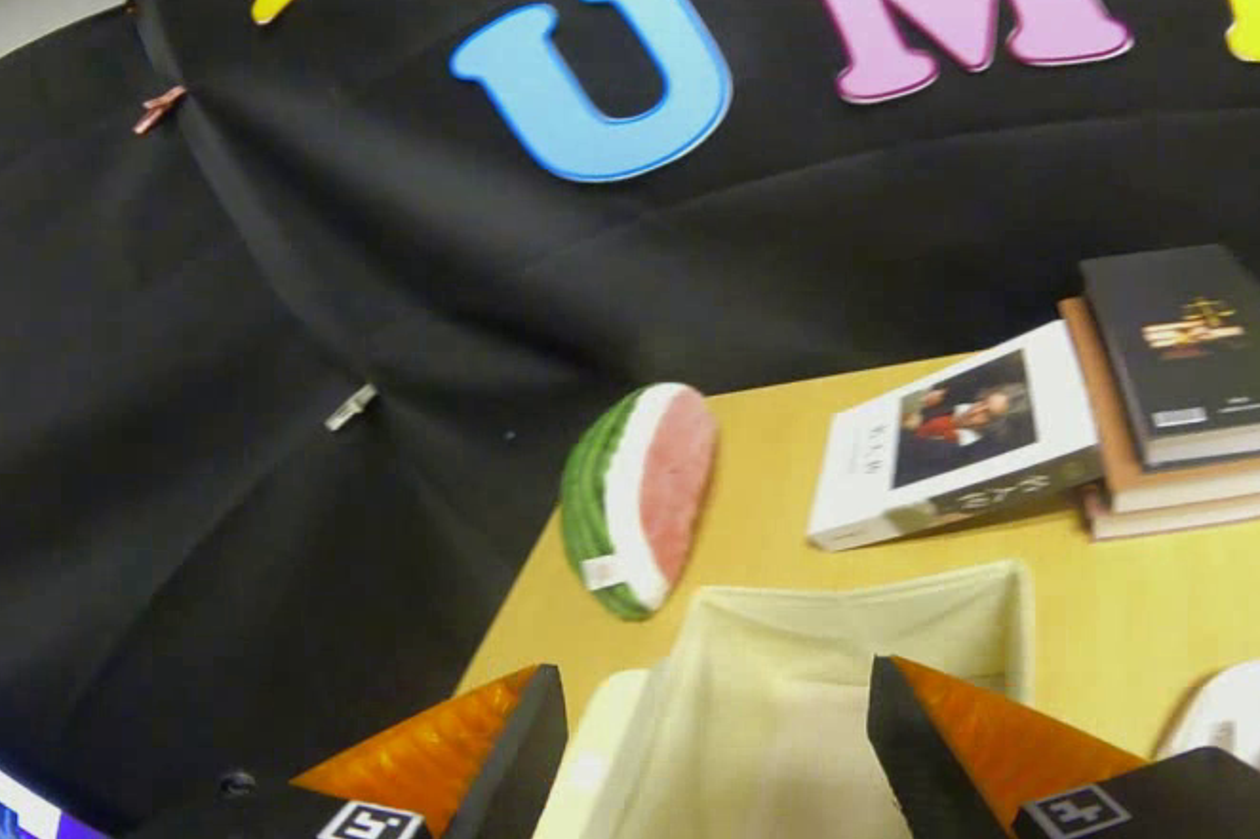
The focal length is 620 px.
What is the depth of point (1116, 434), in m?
0.425
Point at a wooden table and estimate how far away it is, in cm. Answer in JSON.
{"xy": [1196, 609], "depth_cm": 34.9}
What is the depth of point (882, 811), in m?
0.337
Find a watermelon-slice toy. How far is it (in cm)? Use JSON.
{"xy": [638, 497], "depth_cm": 60.9}
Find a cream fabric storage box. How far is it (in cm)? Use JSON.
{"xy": [796, 750], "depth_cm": 40.2}
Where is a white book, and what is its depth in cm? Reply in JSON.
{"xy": [958, 455], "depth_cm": 48.7}
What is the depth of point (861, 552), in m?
0.564
